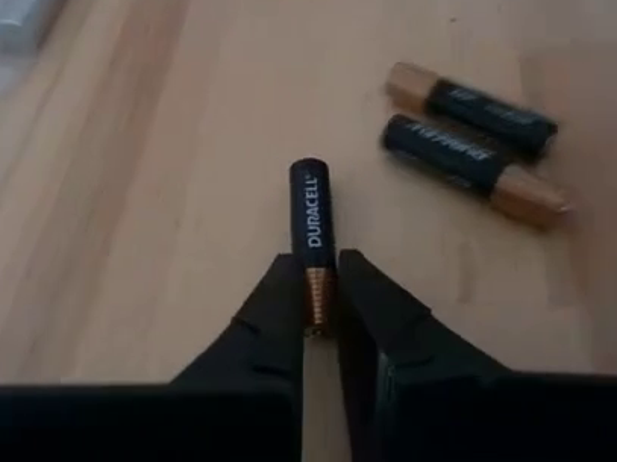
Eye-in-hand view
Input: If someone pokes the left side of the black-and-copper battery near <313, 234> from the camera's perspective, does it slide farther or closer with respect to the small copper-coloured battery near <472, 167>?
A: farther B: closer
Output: B: closer
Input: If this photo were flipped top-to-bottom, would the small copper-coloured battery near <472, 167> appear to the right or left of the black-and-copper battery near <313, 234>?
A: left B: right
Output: B: right
